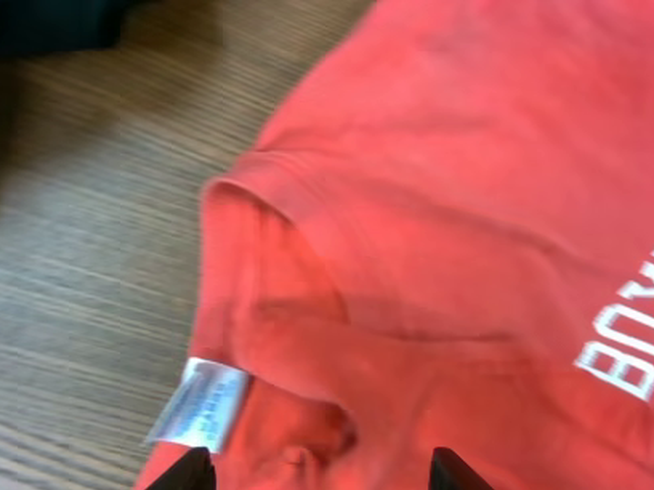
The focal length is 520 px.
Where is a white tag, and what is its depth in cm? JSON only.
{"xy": [194, 421], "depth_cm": 19.5}
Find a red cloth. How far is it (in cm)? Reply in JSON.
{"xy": [534, 157], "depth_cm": 22.4}
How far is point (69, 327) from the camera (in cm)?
20.2
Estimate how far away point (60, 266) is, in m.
0.203
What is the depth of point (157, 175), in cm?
21.0
